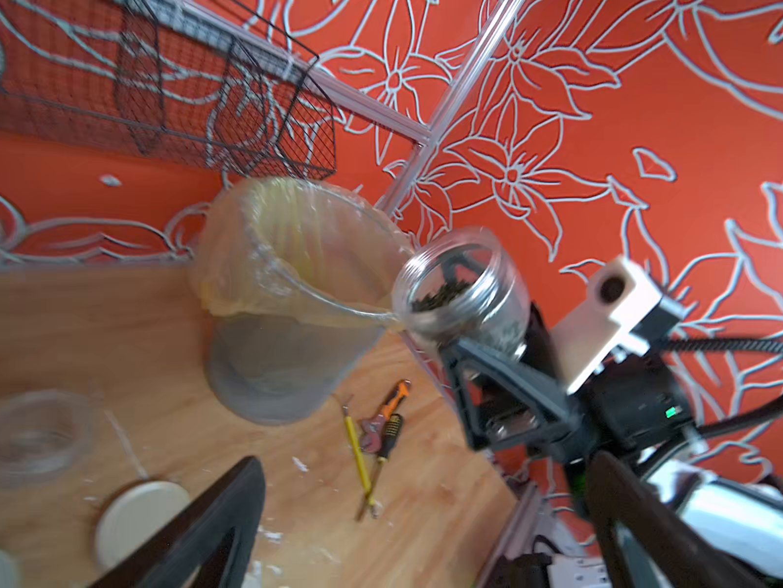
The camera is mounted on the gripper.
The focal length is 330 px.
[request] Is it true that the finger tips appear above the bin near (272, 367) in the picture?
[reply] no
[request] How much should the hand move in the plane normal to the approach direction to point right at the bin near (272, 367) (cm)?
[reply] 21.9 centimetres to the left, then 22.9 centimetres down
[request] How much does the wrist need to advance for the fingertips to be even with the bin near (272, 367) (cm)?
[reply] roughly 31.6 centimetres
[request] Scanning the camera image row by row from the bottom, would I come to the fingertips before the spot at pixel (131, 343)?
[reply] yes
